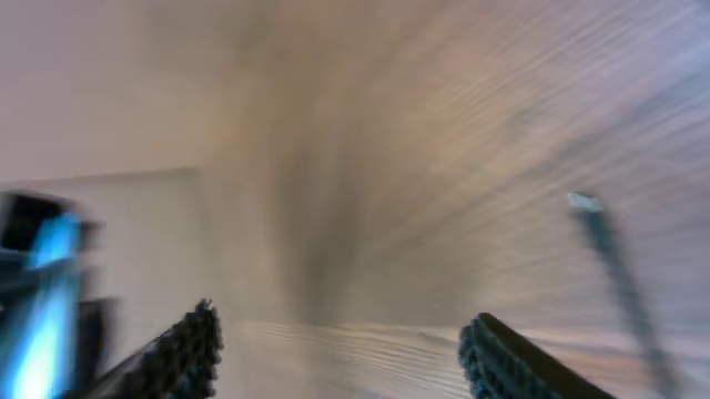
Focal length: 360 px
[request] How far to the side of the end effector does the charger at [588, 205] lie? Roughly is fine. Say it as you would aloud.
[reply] right one hundred seventeen millimetres
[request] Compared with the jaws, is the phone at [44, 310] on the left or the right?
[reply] left
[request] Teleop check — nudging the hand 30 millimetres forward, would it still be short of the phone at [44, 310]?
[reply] yes
